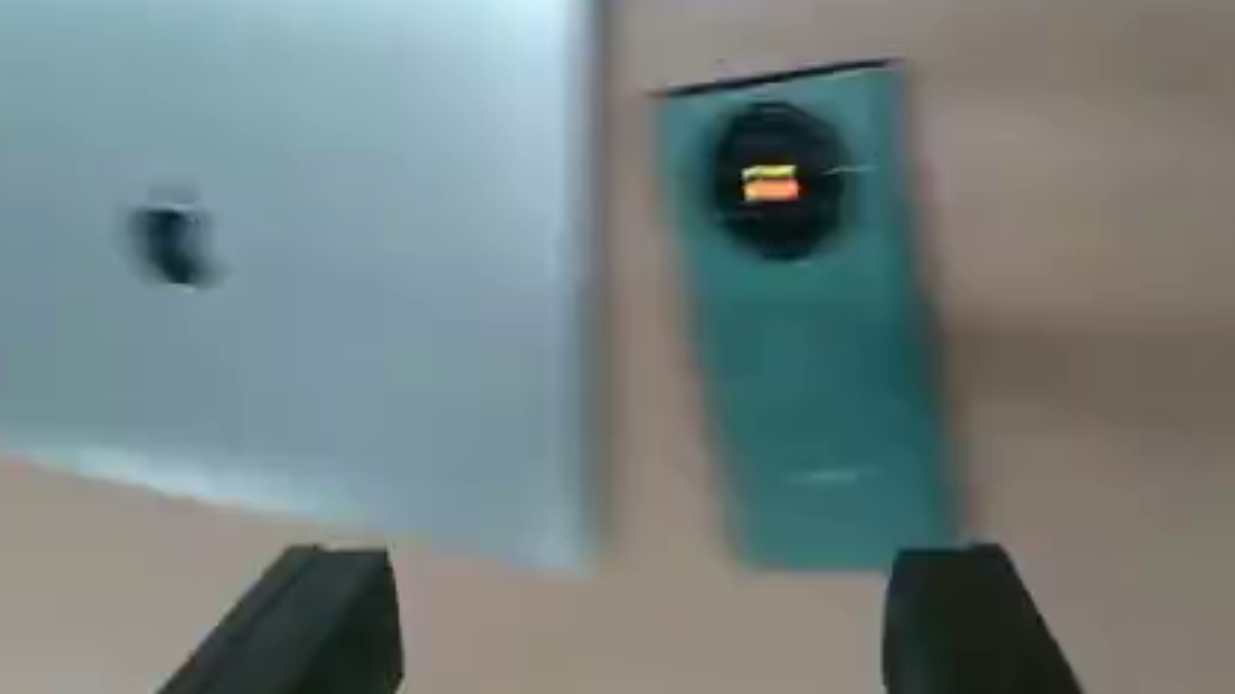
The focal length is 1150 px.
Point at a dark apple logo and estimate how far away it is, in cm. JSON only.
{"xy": [166, 228], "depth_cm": 39.1}
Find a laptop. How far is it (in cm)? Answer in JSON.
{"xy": [220, 199], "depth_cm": 38.1}
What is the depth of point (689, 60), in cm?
33.3
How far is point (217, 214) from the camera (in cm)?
38.4
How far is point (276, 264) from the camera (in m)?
0.38
